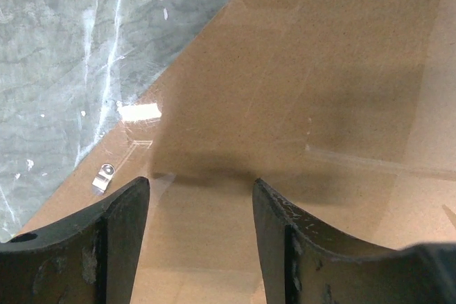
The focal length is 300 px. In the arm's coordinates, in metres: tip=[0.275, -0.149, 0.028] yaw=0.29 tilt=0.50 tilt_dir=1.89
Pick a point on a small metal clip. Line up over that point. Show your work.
Small metal clip: pixel (101, 181)
Spot straight below the gripper: (201, 167)
Offset right in the image: about -0.059 m
Offset up in the image: about -0.010 m
Image right, in the arm's axes = (cos(yaw), sin(yaw)) = (cos(0.29), sin(0.29)) = (0.958, 0.286)
Image up, in the arm's axes = (-sin(yaw), cos(yaw)) = (-0.286, 0.958)
Move = offset right * image right + offset up * image up = -0.059 * (0.958, 0.286) + (-0.010) * (-0.286, 0.958) = (-0.054, -0.026) m
Goal = tip + move = (0.275, -0.149) + (-0.054, -0.026) = (0.221, -0.175) m
Length of the move = sqrt((-0.054)^2 + (-0.026)^2) = 0.060 m
Lined up before the move (within 0.02 m)? 0.060 >= 0.02, so no
